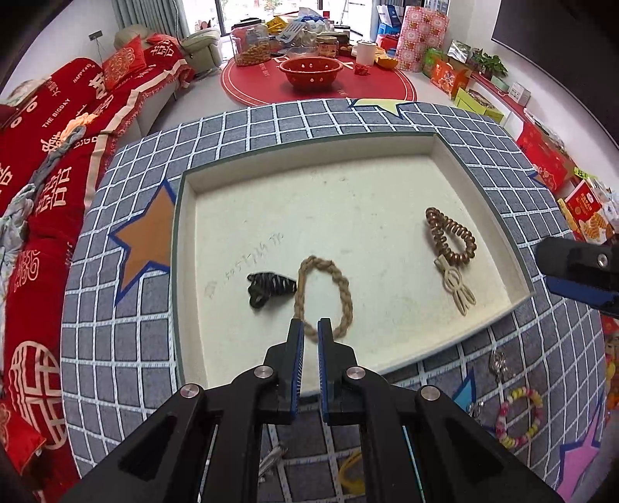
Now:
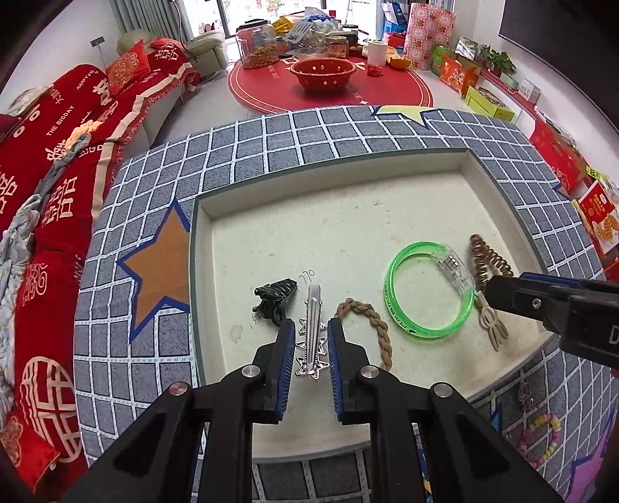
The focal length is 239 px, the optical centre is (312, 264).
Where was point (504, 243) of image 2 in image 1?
[471, 218]
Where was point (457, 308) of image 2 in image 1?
[418, 270]
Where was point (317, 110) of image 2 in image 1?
[299, 103]
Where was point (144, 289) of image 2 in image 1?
[132, 257]
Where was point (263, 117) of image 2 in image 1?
[249, 108]
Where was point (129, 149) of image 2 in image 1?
[122, 141]
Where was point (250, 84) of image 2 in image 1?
[241, 81]
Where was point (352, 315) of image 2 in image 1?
[316, 272]
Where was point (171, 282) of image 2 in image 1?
[157, 249]
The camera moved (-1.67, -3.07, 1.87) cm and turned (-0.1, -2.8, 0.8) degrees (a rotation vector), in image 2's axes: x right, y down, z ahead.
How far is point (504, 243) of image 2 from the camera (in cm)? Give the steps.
Match in image 1: (471, 218)
Lens distortion: too large to triangulate
Depth ≈ 18.5 cm
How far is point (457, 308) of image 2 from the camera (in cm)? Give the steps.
Match in image 1: (418, 270)
Lens distortion: too large to triangulate
Depth ≈ 16.3 cm
